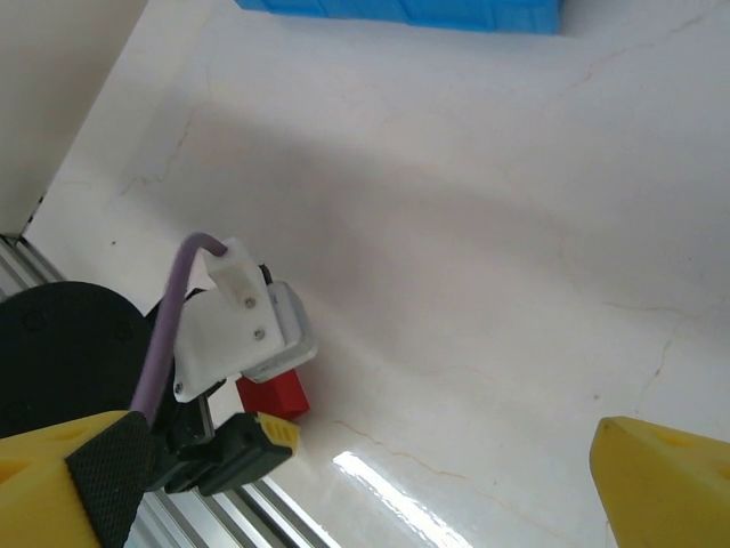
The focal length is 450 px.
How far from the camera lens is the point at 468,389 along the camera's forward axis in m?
0.279

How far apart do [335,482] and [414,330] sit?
0.382ft

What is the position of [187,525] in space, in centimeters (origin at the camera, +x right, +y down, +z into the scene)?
(-13.9, 19.9, 35.2)

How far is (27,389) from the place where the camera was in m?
0.135

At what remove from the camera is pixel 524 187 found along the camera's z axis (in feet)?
0.959

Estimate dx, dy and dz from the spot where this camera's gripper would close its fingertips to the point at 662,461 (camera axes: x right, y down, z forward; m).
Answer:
(0.047, -0.003, -0.022)

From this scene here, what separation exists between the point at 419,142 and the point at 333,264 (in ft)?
0.369

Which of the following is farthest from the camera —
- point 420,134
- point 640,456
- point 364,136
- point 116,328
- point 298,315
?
point 364,136

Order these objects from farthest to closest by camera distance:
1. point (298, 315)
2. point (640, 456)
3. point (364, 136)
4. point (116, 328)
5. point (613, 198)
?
point (364, 136)
point (613, 198)
point (298, 315)
point (116, 328)
point (640, 456)

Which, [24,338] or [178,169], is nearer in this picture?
[24,338]

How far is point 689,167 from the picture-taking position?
0.827ft

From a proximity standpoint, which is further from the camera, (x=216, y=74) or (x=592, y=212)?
(x=216, y=74)

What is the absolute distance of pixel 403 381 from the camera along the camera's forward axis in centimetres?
29.9

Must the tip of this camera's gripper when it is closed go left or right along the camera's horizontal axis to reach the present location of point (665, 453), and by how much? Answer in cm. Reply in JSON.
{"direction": "right", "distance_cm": 4.8}

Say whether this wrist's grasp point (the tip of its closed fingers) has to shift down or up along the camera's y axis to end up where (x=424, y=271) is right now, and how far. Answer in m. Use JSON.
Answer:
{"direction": "up", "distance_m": 0.036}

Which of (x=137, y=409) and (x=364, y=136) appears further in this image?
(x=364, y=136)

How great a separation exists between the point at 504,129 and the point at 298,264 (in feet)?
0.601

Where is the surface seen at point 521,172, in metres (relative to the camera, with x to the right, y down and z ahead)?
(0.105, -0.067, 0.295)

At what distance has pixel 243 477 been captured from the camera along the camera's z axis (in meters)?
0.268

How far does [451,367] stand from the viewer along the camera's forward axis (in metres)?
0.287

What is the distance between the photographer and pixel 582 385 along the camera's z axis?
251 mm

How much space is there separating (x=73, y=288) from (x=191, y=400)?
0.100 m

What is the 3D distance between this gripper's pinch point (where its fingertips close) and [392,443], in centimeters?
21.3

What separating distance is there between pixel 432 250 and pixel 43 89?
0.594 meters

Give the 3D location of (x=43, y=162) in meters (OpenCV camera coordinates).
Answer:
(-0.449, -0.157, 0.624)

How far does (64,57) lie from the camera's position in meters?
0.593

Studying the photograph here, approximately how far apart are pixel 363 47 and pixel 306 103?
68mm
